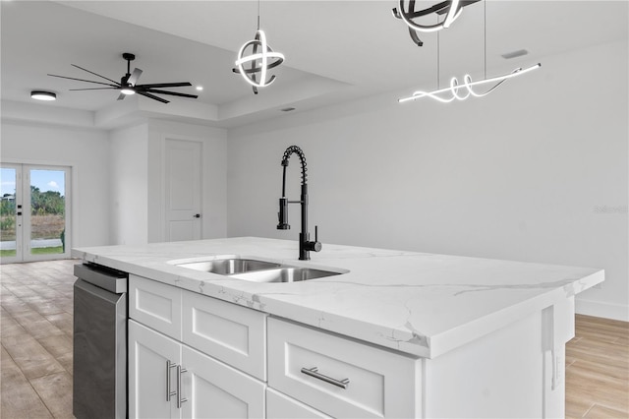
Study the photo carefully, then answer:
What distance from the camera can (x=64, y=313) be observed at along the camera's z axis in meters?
4.26

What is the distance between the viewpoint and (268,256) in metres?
1.92

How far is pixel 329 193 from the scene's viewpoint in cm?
626

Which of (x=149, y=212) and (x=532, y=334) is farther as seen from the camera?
(x=149, y=212)

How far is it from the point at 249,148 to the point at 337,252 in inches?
236

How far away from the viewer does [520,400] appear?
111 cm

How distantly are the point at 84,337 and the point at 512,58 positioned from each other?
434 centimetres

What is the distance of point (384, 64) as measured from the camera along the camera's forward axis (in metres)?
4.40

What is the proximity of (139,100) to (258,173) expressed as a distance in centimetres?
222

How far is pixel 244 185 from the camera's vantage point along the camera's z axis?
784 cm

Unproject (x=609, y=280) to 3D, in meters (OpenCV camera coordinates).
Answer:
(2.69, 0.65, 3.89)

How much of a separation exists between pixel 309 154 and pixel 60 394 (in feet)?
15.5

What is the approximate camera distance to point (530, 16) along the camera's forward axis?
329cm

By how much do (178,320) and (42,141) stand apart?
320 inches

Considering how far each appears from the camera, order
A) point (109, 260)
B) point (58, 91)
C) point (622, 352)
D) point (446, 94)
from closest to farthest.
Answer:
point (109, 260) < point (622, 352) < point (446, 94) < point (58, 91)

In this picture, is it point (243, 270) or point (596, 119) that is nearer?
point (243, 270)

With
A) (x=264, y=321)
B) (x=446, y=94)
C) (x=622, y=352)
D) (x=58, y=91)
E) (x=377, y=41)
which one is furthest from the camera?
(x=58, y=91)

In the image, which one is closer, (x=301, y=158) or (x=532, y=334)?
(x=532, y=334)

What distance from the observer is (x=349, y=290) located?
1.14 metres

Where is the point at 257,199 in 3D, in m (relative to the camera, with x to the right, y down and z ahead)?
(-1.02, -0.18, 7.54)

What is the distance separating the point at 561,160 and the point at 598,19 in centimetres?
127

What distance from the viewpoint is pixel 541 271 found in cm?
140

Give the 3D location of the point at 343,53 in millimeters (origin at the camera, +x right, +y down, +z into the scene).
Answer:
(276, -1485, 4066)
